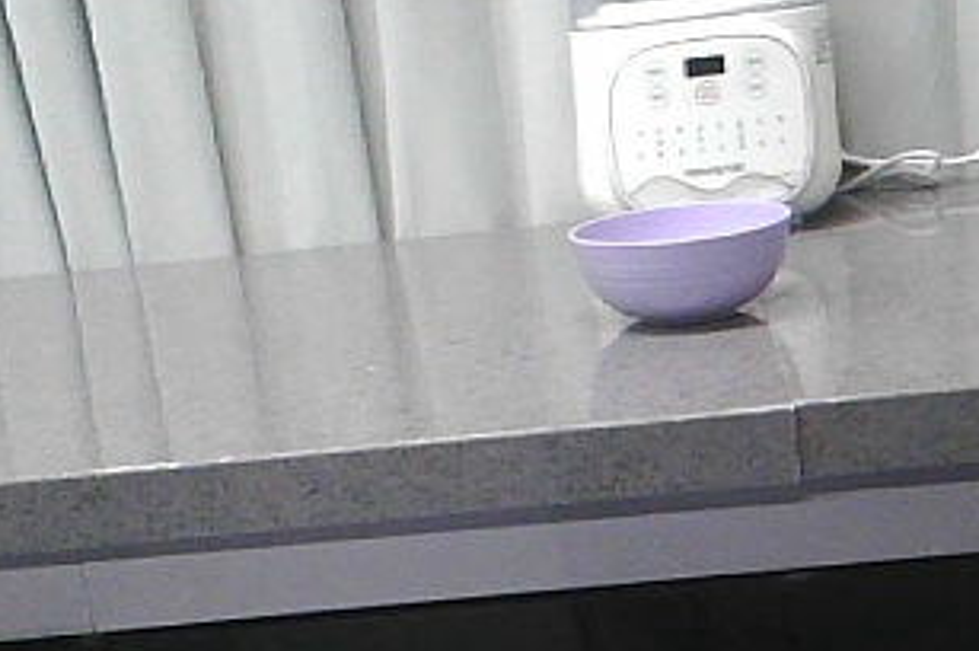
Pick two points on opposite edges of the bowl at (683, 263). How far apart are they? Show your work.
Real span ≈ 11.4 cm
Edges: (587, 277), (783, 249)
Apparent span = √((783 - 587)² + (277 - 249)²) = 198 px
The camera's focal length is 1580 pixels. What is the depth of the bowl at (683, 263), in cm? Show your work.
Distance from the camera = focal length × real span / apparent span = 1580 × 11.4 / 198 = 91.0 cm
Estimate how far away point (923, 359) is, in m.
0.804
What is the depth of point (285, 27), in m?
1.349
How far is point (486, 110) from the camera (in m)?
1.368
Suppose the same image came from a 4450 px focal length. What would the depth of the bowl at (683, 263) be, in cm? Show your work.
Distance from the camera = focal length × real span / apparent span = 4450 × 11.4 / 198 = 256.2 cm
